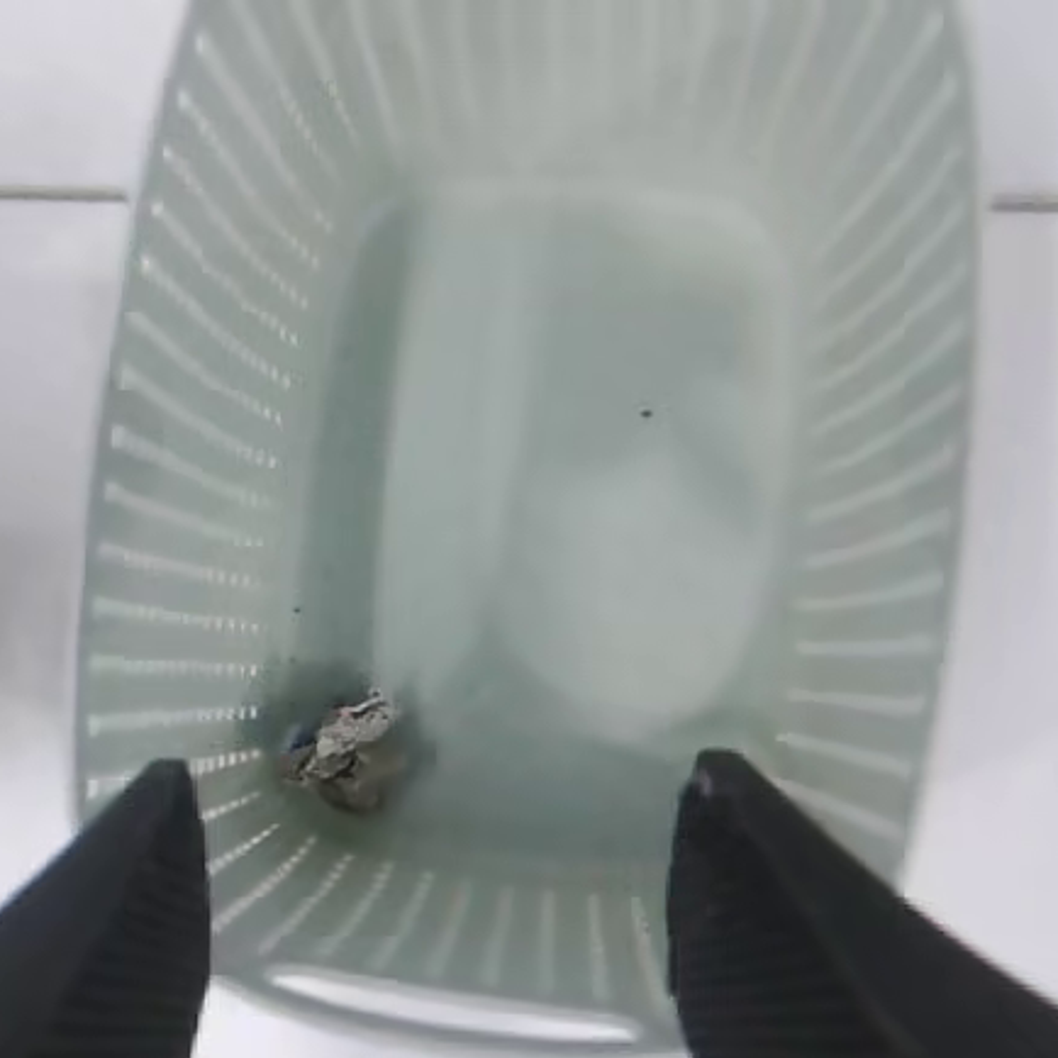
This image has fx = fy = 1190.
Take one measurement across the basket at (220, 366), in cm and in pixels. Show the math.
Real span: about 15.8 cm
Opposite edges: (91, 497), (958, 537)
Apparent span = sqrt((958 - 91)^2 + (537 - 497)^2) = 868 px
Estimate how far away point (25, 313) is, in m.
0.33
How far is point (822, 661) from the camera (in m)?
0.27
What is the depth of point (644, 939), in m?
0.26
